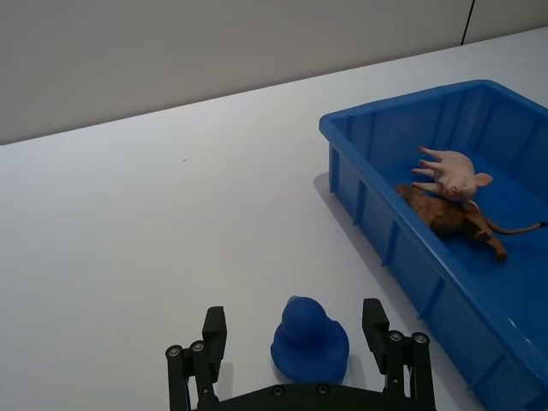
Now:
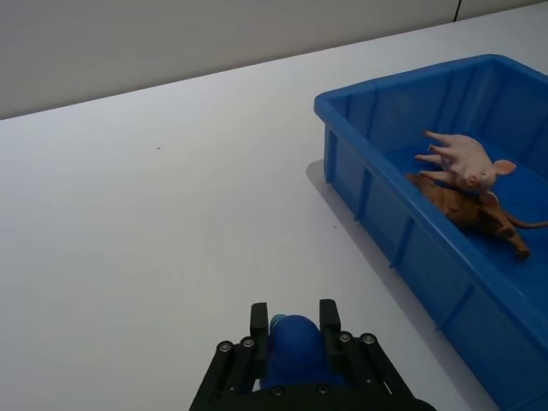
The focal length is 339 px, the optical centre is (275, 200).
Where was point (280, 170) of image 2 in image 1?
[290, 181]
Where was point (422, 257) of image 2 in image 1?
[405, 254]
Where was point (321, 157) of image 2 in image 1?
[326, 171]
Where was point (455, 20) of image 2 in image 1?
[461, 43]
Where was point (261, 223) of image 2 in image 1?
[271, 226]
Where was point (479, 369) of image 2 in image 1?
[451, 350]
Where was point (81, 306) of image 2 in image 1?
[118, 291]
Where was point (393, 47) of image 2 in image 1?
[400, 70]
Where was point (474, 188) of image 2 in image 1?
[457, 198]
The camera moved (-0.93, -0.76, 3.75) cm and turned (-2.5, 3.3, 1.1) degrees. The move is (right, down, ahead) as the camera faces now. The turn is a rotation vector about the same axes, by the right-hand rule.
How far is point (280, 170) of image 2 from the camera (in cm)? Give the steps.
Match in image 1: (290, 181)
Lens distortion: small
Corrected for the turn = (290, 181) rotated by (2.5, -3.3, -1.1) degrees = (270, 166)
Disparity in x = 270 - 280 = -10 px
Pixels from centre = 270 - 275 = -5 px
Depth = (focal length * move right - pixels from centre * move ahead) / disparity = (339 * (-0.93) - (-5) * 3.75) / (-10) = (-315.27 - (-18.75)) / (-10) = -296.52 / (-10) = 29.7 cm
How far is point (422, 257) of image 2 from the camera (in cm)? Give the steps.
Match in image 1: (405, 254)
Lens distortion: small
Corrected for the turn = (405, 254) rotated by (2.5, -3.3, -1.1) degrees = (383, 236)
Disparity in x = 383 - 422 = -39 px
Pixels from centre = 383 - 275 = 108 px
Depth = (focal length * move right - pixels from centre * move ahead) / disparity = (339 * (-0.93) - 108 * 3.75) / (-39) = (-315.27 - 405) / (-39) = -720.27 / (-39) = 18.5 cm
